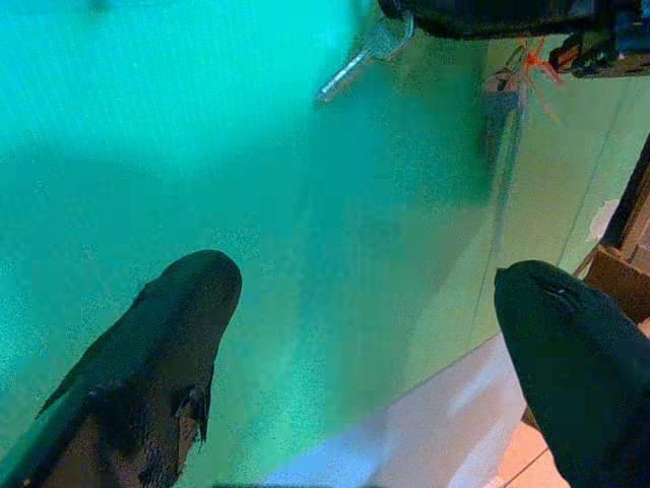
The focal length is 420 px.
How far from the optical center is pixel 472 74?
0.672 feet

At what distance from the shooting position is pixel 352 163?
18.6 centimetres

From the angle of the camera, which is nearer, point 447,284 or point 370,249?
point 370,249

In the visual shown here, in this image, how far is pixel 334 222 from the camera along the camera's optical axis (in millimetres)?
197

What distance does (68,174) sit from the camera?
122mm

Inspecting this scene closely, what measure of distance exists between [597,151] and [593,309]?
341mm

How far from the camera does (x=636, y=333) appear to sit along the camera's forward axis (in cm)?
6.7

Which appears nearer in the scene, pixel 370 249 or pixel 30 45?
pixel 30 45

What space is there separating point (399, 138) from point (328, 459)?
247 millimetres

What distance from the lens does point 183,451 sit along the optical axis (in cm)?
7.1

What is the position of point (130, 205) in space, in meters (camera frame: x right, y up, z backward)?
(-0.066, 0.012, -0.137)

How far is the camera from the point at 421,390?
1.142 feet

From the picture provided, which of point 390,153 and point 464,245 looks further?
point 464,245

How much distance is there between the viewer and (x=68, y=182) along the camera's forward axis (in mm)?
123

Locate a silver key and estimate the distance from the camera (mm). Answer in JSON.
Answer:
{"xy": [351, 66], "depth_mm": 157}

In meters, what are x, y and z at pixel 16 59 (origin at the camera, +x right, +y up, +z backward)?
(-0.078, 0.046, -0.104)

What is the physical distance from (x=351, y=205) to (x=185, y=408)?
14.0cm

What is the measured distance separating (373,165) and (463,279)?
0.455 ft
